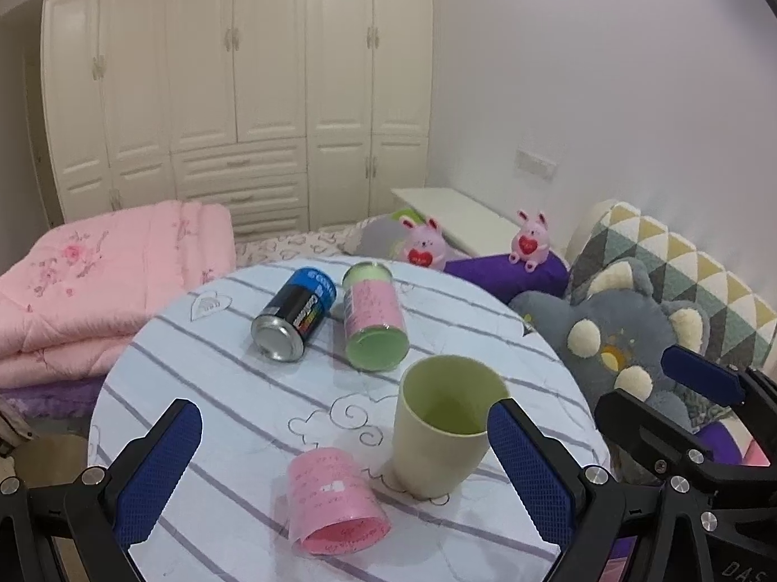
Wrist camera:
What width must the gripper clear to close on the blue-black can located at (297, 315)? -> 58 millimetres
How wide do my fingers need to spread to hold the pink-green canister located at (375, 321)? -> 63 millimetres
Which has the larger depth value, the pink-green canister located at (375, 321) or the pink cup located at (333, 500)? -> the pink-green canister
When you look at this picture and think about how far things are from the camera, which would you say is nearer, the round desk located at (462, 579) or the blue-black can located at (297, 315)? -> the round desk
